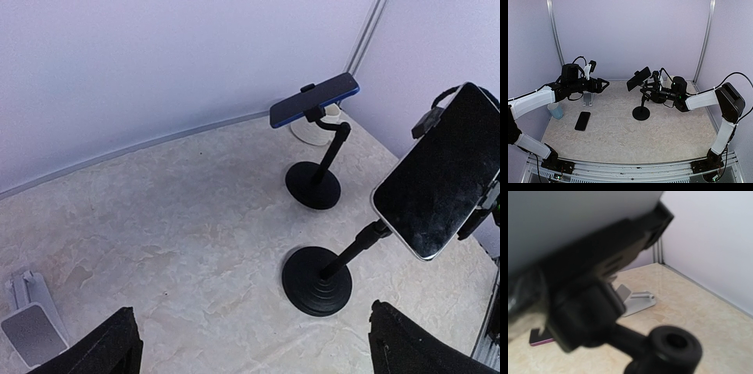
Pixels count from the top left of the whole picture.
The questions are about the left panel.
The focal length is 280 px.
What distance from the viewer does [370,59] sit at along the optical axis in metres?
0.722

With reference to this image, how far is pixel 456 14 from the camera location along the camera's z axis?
0.462 meters

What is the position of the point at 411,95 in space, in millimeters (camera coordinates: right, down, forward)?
(457, -260, 665)

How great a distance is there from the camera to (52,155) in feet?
1.313

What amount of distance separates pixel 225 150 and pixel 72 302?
38.4 centimetres

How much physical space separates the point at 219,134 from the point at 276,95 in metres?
0.213

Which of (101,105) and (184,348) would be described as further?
(101,105)

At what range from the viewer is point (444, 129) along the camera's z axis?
0.169m

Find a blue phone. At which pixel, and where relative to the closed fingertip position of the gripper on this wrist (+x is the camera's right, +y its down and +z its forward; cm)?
(314, 100), offset (9.3, -18.1, 29.5)

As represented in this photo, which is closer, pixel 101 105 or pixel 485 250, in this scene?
pixel 101 105

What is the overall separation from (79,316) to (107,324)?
0.283 metres

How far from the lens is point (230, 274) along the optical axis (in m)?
0.371

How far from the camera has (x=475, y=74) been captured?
0.489 m

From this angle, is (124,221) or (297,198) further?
(297,198)

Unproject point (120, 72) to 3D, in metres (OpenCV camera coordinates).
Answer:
(-0.210, -0.186, 0.387)

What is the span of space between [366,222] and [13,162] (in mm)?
658

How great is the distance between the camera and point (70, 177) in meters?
0.404

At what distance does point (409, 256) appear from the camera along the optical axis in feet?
1.531
